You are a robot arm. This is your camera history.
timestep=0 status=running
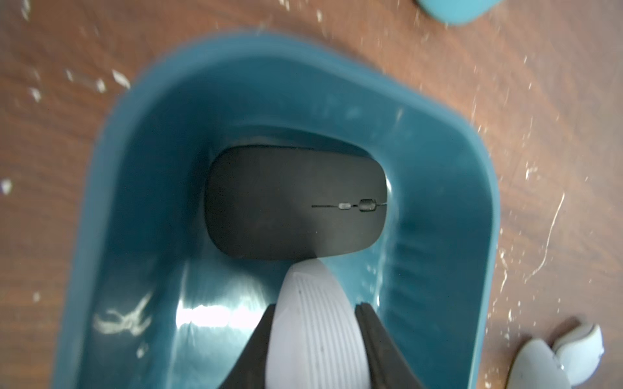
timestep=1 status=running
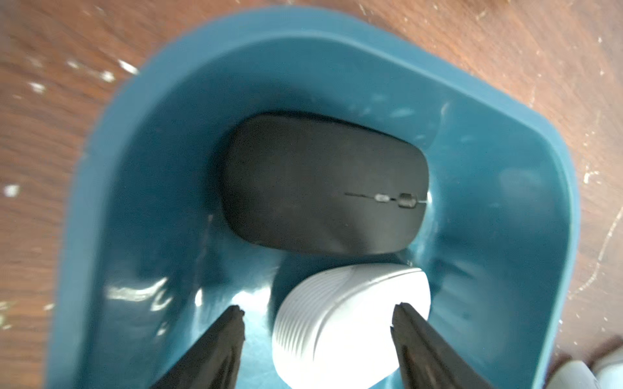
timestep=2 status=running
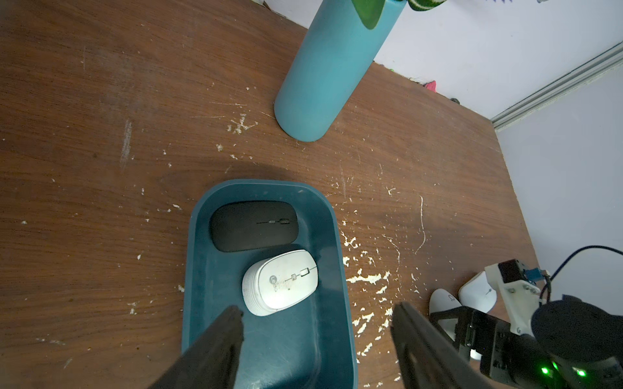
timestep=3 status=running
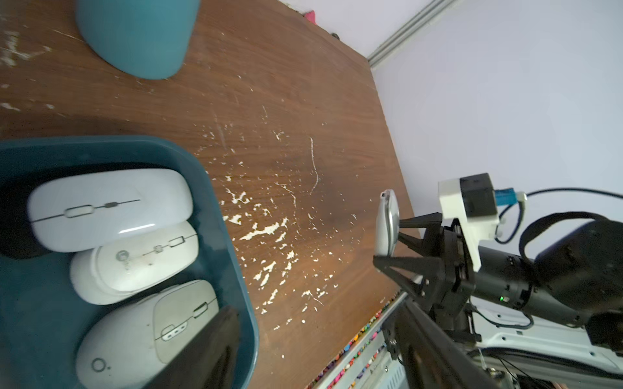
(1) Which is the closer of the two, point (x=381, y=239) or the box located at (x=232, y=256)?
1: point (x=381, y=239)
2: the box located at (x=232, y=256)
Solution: 2: the box located at (x=232, y=256)
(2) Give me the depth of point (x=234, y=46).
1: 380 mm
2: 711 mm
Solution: 1: 380 mm
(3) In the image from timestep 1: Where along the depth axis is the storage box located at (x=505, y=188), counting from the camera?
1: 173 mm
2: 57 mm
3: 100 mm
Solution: 3: 100 mm
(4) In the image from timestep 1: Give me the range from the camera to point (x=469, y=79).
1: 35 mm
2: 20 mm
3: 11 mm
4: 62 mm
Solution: 4: 62 mm
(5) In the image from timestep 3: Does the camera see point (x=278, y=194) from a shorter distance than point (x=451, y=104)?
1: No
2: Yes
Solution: 2: Yes
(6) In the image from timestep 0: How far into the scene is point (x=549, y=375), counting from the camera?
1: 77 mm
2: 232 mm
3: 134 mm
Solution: 2: 232 mm
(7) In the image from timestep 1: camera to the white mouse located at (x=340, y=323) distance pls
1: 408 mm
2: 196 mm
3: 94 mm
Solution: 3: 94 mm
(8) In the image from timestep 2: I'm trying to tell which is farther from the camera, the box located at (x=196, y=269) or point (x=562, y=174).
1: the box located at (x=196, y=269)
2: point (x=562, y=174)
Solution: 2: point (x=562, y=174)
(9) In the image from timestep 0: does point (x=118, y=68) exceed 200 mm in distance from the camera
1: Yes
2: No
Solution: 2: No
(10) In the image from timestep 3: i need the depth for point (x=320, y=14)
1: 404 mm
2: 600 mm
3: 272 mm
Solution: 2: 600 mm
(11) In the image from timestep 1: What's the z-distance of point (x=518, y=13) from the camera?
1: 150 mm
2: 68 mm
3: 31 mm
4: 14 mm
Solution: 1: 150 mm
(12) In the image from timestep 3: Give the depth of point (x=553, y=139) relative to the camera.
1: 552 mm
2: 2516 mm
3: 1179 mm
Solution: 1: 552 mm
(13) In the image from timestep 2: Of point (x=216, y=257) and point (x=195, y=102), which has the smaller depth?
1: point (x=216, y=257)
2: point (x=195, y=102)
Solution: 1: point (x=216, y=257)
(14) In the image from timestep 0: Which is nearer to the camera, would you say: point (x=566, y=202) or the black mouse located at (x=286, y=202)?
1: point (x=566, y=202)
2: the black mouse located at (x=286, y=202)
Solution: 2: the black mouse located at (x=286, y=202)
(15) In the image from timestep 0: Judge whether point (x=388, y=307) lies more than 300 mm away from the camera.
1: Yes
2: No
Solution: 2: No
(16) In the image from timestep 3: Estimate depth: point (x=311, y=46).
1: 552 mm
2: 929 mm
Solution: 1: 552 mm
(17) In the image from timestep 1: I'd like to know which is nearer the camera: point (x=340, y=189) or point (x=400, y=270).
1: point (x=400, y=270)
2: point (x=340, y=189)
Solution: 2: point (x=340, y=189)
